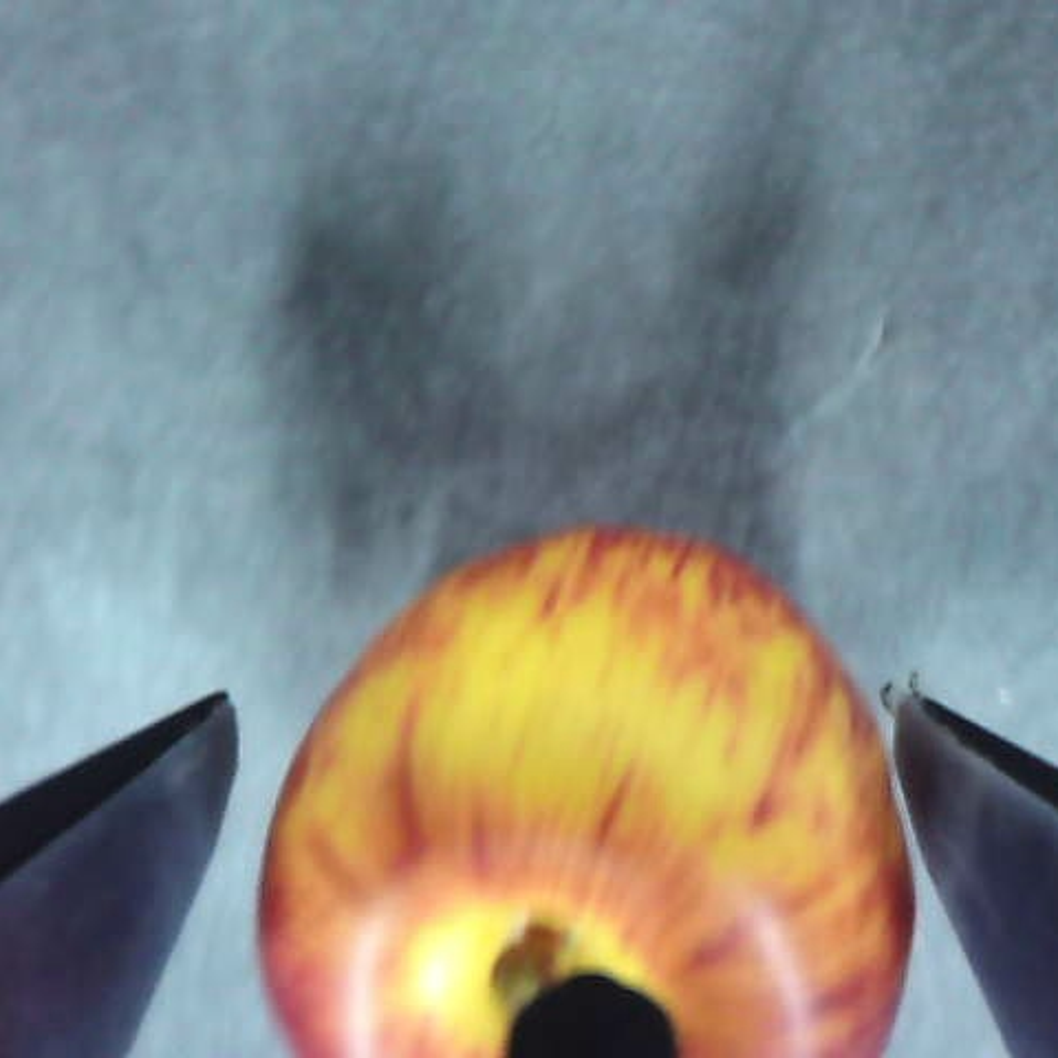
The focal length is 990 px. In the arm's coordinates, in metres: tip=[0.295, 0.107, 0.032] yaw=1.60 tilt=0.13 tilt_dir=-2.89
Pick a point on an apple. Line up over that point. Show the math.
Apple: pixel (583, 794)
Going straight down, the gripper lands at: (576, 717)
Gap right in the picture ~ 0.001 m
Gap up in the picture ~ 0.011 m, after correcting for the viewing angle (in raw pixels, the point is below the landing spot)
Picture right, in the arm's axes = (cos(yaw), sin(yaw)) = (cos(1.60), sin(1.60)) = (-0.029, 1.000)
Picture up, in the arm's axes = (-sin(yaw), cos(yaw)) = (-1.000, -0.029)
Move = gap right * picture right + gap up * picture up = 0.001 * (-0.029, 1.000) + 0.011 * (-1.000, -0.029) = (-0.011, 0.001) m
Goal = tip + move = (0.295, 0.107) + (-0.011, 0.001) = (0.284, 0.108) m
Distance to move = sqrt((-0.011)**2 + 0.001**2) = 0.011 m
Lined up before the move (within 0.02 m)? 0.011 < 0.02, so yes
